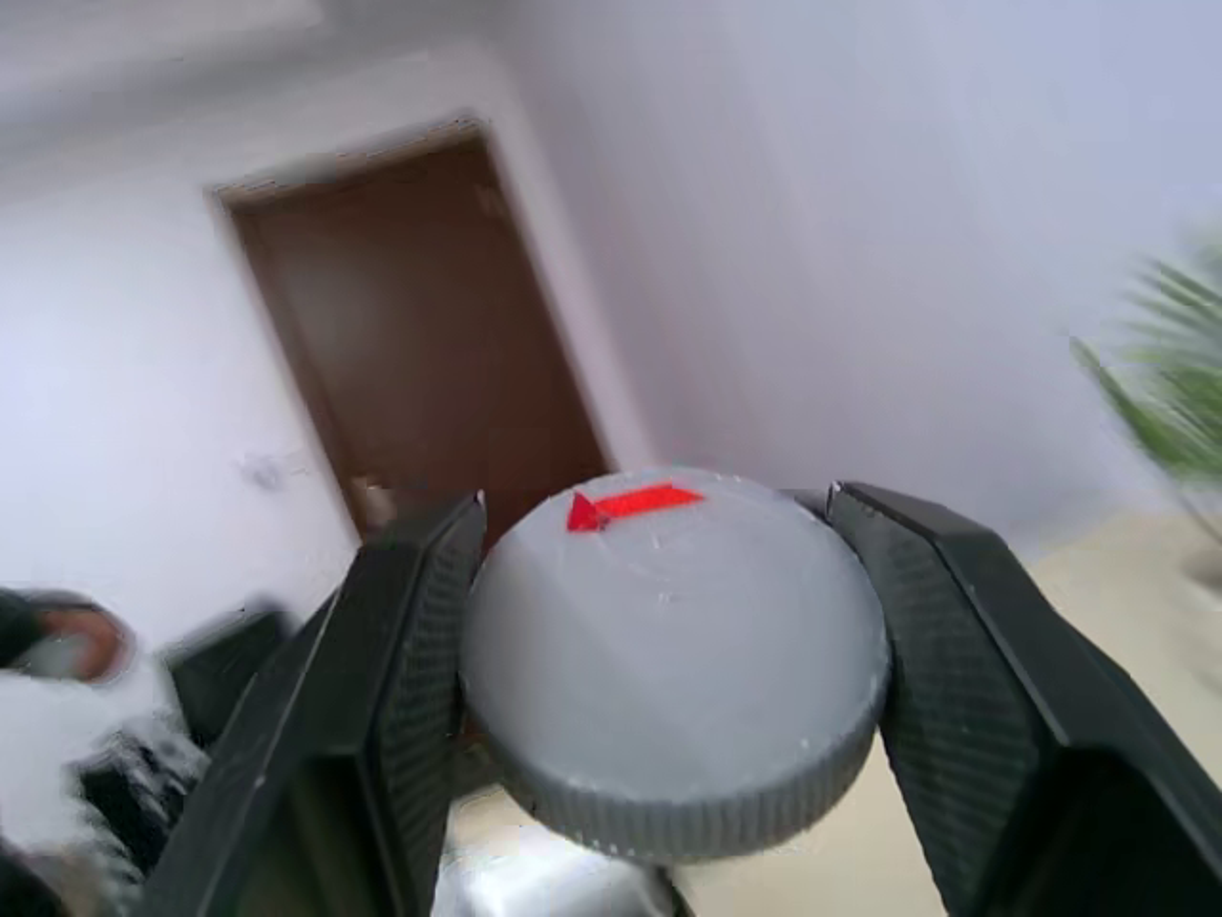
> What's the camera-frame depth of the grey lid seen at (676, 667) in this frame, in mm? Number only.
78
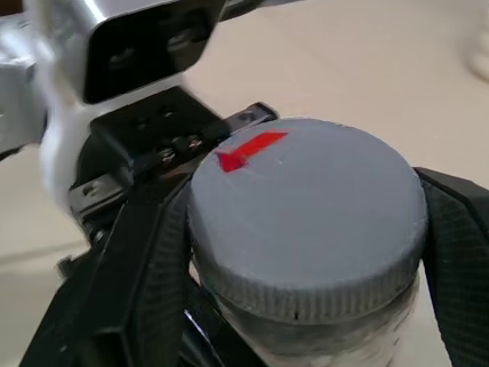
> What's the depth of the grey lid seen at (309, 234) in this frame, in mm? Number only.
81
